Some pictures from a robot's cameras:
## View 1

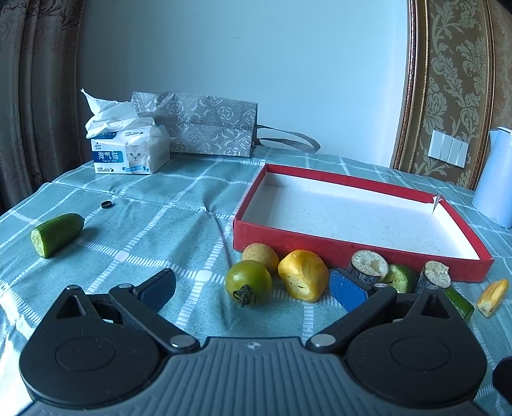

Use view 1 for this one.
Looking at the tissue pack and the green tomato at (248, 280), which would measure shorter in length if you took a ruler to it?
green tomato
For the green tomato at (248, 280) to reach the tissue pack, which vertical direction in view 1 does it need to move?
up
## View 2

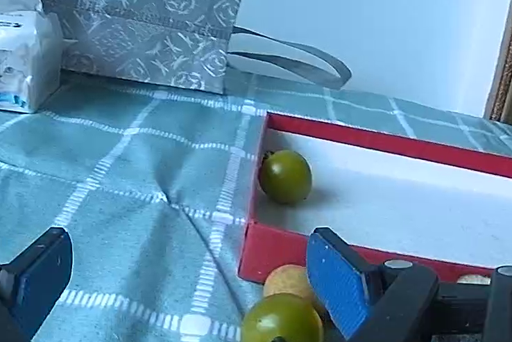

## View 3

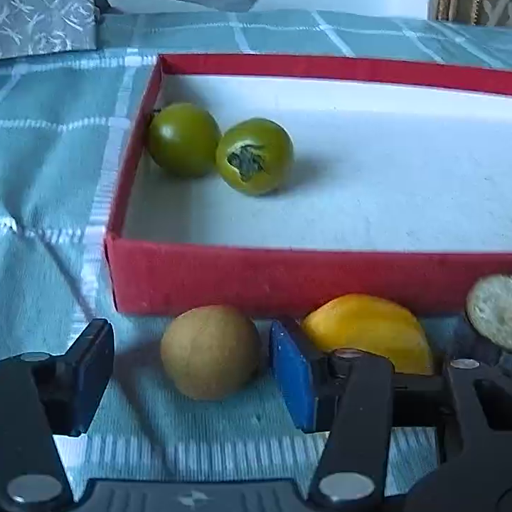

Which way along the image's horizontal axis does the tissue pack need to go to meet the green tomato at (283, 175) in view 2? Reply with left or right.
right
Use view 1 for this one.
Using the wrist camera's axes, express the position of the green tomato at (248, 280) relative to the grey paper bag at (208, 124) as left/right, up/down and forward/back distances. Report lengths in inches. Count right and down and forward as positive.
(3.5, 9.1, -12.3)
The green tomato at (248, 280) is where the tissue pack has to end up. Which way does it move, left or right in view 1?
right
